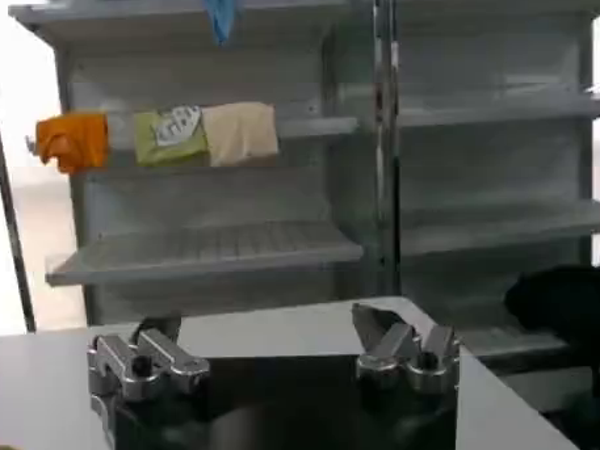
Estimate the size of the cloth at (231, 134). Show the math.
Physical size ~ 18.0 cm
Endpoints: (208, 138), (274, 128)
Apparent size = sqrt((274 - 208)**2 + (138 - 128)**2) = 67 px
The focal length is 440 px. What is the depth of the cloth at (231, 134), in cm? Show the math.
Distance from the camera = focal length * physical size / apparent size = 440 * 18.0 / 67 = 118.2 cm
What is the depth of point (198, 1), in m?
1.146
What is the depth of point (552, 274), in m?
1.447
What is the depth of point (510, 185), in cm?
165.0
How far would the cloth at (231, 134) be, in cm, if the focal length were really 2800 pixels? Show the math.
Distance from the camera = focal length * physical size / apparent size = 2800 * 18.0 / 67 = 752.2 cm
